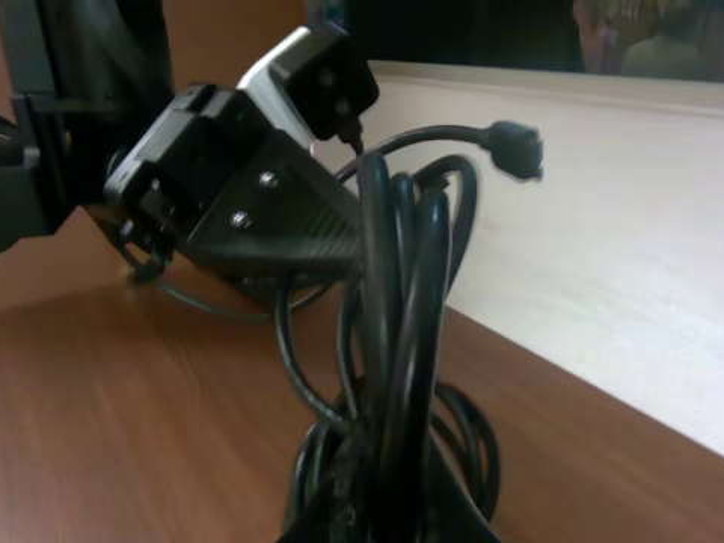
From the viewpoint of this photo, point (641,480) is 504mm away.
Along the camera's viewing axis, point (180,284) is 954mm out.
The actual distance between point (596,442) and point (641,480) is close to 63mm.
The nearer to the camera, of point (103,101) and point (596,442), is point (103,101).
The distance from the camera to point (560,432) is 574mm.
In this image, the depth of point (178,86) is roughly 865mm.
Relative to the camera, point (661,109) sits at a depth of 497mm.
